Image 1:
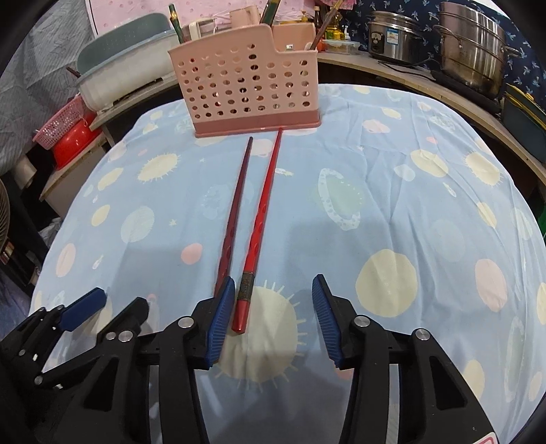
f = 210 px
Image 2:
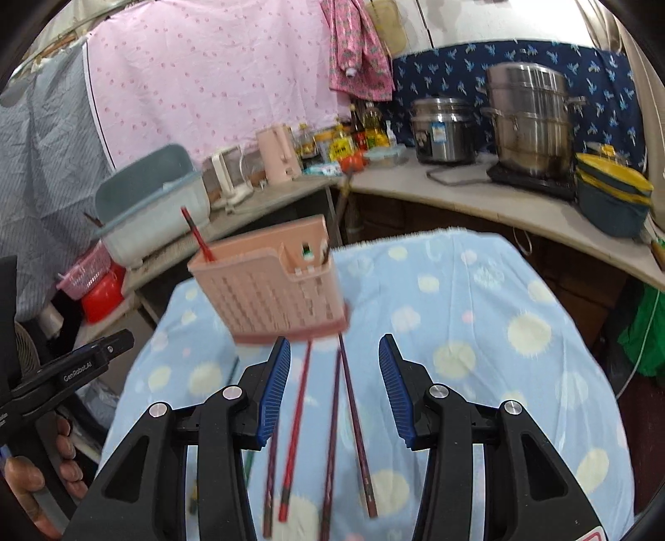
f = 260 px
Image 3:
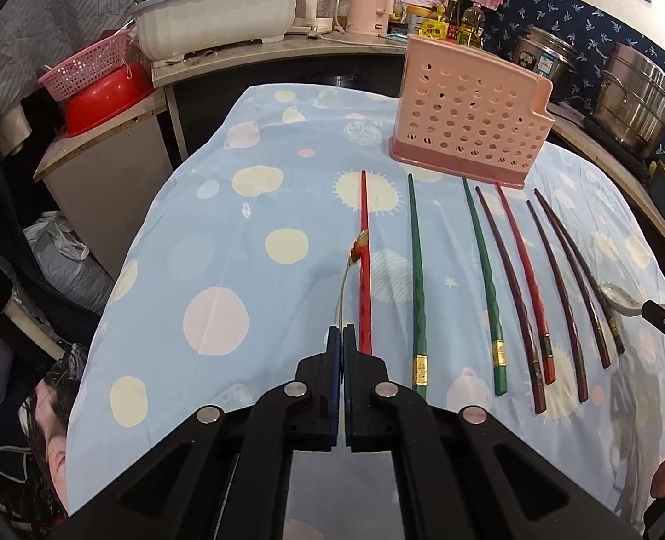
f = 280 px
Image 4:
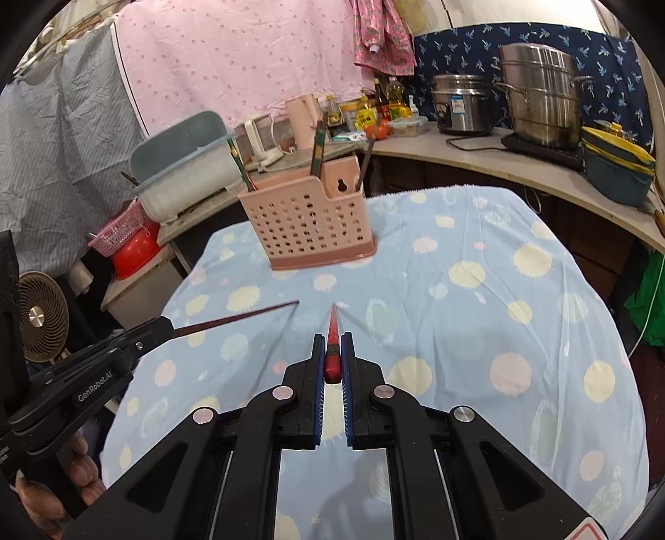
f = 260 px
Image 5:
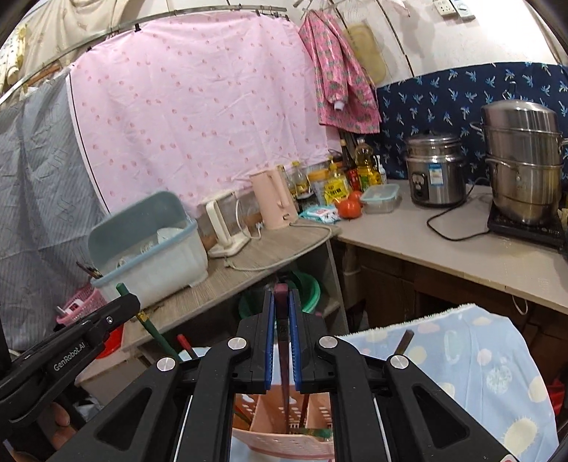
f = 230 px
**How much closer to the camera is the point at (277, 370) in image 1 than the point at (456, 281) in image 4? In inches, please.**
8.2

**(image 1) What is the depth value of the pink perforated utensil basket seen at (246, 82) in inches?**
8.3

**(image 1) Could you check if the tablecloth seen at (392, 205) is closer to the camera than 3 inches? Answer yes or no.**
no

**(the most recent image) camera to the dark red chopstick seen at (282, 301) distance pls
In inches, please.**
4.6

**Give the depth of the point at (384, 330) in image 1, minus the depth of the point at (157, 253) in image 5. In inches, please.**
-20.6

